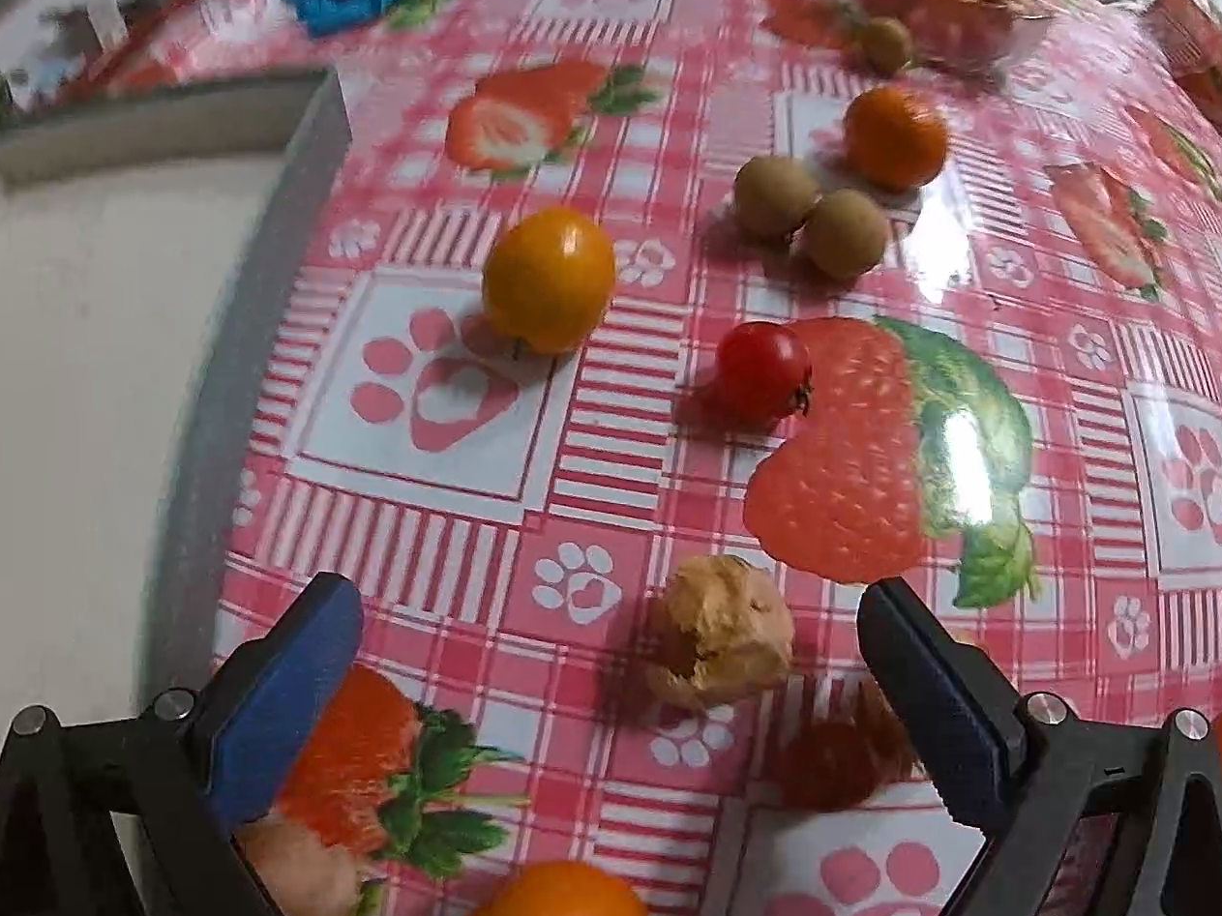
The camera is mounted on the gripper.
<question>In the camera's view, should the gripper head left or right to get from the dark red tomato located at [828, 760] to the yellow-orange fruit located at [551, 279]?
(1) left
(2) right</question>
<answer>1</answer>
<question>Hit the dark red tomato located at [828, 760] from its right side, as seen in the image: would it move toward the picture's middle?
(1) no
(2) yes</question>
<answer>2</answer>
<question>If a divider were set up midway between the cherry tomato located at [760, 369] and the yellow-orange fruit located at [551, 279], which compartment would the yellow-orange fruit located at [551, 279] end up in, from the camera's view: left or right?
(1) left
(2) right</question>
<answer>1</answer>
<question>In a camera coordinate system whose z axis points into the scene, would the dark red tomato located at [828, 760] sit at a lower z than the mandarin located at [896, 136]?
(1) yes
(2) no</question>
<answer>1</answer>
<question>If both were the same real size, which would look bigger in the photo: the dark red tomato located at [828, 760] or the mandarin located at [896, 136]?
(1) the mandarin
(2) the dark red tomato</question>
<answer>2</answer>
